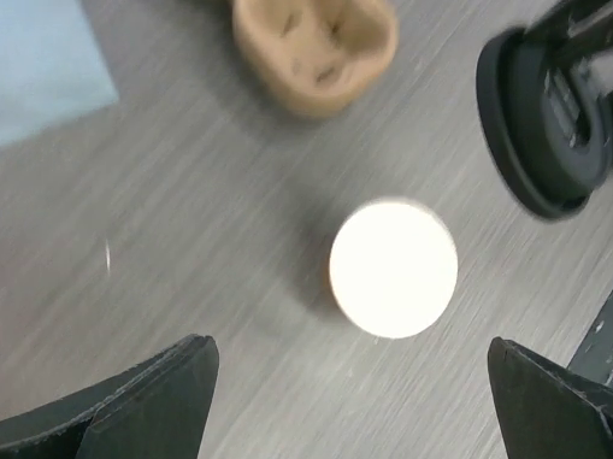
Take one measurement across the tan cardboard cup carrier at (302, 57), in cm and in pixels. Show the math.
True size ~ 10.4 cm
Endpoints: (247, 57), (392, 57)
Size in the image = 392 - 247 = 145 px
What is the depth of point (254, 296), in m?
0.373
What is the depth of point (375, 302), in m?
0.306
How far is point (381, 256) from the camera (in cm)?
30.9
